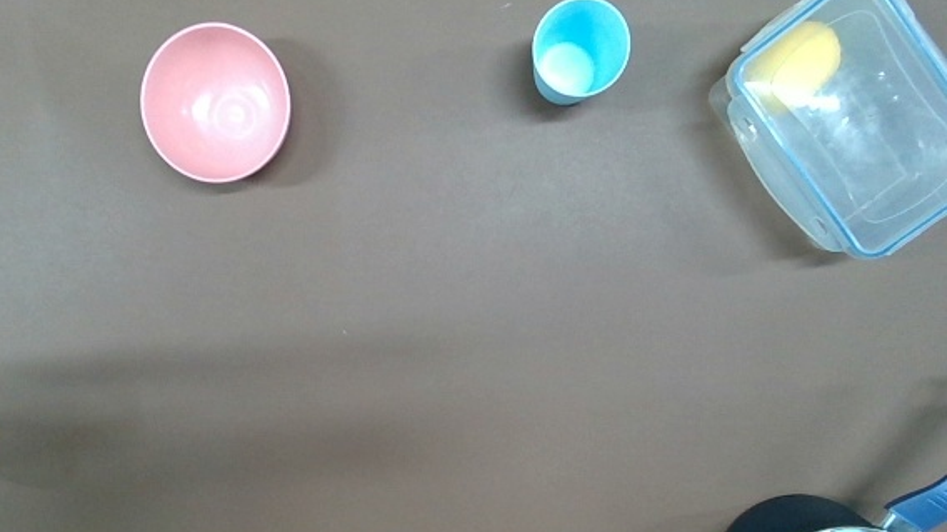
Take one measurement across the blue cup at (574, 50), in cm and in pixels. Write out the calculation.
Physical size: about 8.1 cm
Endpoints: (532, 50), (629, 50)
Size in the image = 629 - 532 = 97 px
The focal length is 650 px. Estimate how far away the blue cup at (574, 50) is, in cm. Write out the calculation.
Distance from the camera = focal length * physical size / size in the image = 650 * 8.1 / 97 = 54.3 cm
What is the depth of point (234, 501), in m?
0.668
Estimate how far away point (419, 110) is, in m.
0.599
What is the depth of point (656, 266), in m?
0.604
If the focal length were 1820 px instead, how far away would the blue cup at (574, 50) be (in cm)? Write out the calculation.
Distance from the camera = focal length * physical size / size in the image = 1820 * 8.1 / 97 = 152.0 cm
